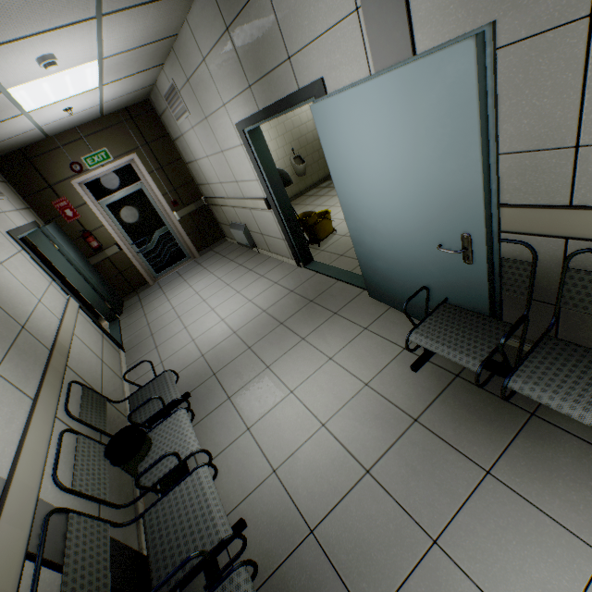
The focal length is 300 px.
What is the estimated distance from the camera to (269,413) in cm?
269

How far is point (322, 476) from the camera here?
6.81ft

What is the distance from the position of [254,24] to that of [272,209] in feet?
6.95

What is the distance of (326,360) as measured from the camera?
2953 mm

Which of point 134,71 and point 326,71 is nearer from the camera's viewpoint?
point 326,71

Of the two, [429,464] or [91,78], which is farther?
[91,78]

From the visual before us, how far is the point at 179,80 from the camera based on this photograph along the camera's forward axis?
4.39 m

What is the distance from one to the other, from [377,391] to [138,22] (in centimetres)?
413

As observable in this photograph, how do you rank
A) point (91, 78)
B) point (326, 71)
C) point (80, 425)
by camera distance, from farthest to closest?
point (91, 78), point (80, 425), point (326, 71)

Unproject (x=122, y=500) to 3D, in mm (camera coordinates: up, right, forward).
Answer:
(-1543, -1306, 2229)

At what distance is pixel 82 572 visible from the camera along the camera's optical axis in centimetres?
141

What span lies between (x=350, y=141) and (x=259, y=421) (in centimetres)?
246

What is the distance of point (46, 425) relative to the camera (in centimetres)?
194

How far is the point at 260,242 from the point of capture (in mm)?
5758

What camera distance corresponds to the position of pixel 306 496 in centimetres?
201

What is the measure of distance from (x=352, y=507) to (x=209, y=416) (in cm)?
163

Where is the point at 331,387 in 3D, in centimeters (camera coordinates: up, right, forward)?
(-82, 32, 266)

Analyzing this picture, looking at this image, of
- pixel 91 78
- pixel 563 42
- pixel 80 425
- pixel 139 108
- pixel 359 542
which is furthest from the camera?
pixel 139 108

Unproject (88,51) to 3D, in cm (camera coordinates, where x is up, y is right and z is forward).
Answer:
(247, -210, 299)

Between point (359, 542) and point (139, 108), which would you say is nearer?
point (359, 542)

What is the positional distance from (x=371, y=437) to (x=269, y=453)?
0.82 metres

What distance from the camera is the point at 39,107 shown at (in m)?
3.83

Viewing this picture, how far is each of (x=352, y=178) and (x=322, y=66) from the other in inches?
32.9
